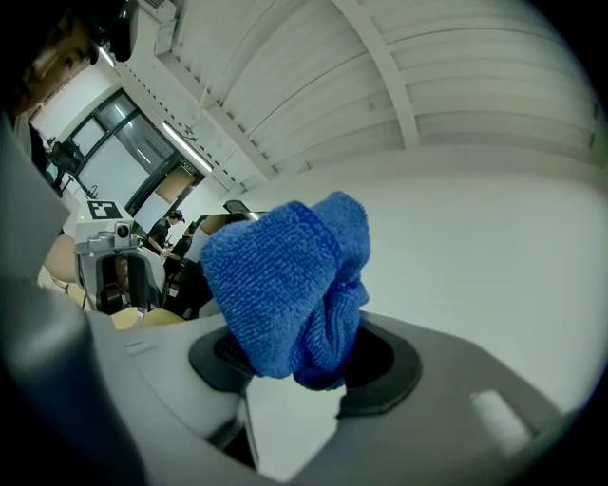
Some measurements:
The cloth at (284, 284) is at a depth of 6 centimetres.
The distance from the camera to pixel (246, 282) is 6 centimetres.
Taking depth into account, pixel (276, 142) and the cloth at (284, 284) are 191 centimetres apart.
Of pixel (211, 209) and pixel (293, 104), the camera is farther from pixel (211, 209).
